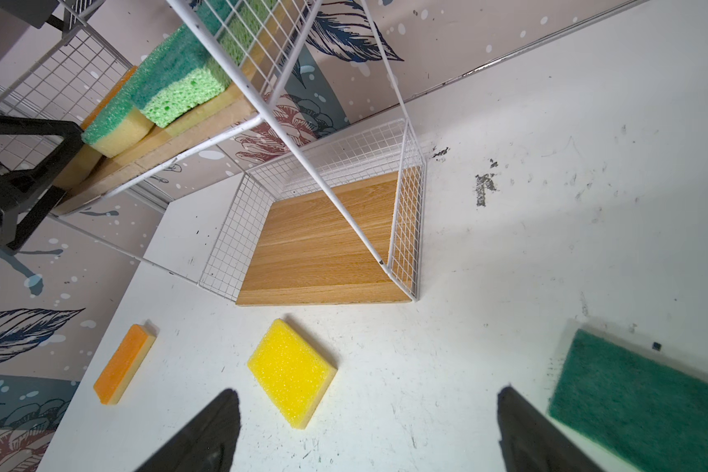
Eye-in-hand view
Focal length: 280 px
Which is nearer the gripper, the bottom board at pixel (312, 263) or the yellow sponge at pixel (293, 374)? the yellow sponge
Where does the green sponge at pixel (680, 427) sit, left or right, with respect to the gripper? right
Tell me the distance between the camera and the green sponge at pixel (680, 427). Report lengths in cm. 17.6 cm
